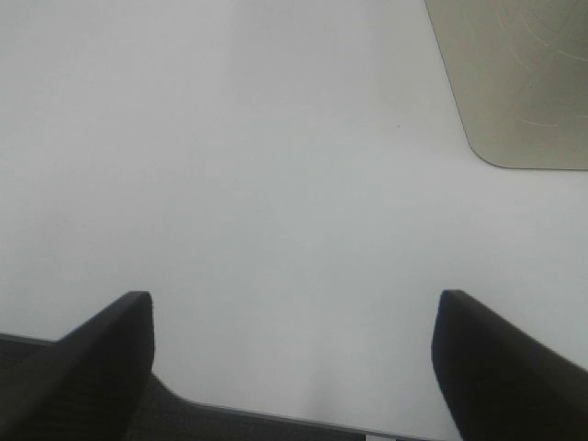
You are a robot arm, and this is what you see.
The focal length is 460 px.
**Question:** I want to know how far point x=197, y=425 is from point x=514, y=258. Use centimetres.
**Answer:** 26.0 centimetres

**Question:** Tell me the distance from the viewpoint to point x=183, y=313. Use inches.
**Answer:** Point x=183, y=313 sits about 12.7 inches away.

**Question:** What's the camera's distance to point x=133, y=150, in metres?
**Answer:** About 0.395 metres from the camera.

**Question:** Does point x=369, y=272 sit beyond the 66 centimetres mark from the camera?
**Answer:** No

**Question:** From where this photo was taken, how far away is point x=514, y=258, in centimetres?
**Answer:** 36.1 centimetres or so.

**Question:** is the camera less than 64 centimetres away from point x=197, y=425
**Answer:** Yes

